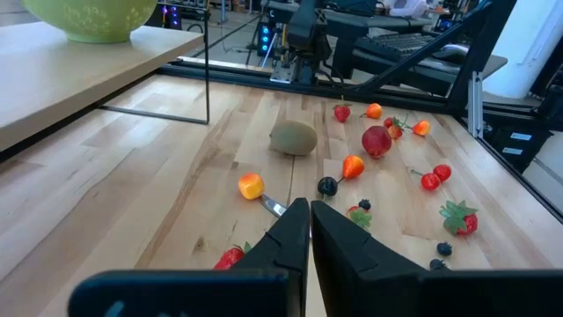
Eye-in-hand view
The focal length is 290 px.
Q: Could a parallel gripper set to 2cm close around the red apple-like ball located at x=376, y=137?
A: No.
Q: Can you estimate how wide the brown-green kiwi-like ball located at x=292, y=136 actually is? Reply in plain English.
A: Around 4.8cm across.
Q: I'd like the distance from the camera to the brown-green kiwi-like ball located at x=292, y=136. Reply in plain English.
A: About 42.3cm.
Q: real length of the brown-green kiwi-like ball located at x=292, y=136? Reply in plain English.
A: I'd say 7.1cm.
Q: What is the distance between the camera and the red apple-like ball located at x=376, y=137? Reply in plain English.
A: I'd say 45.1cm.
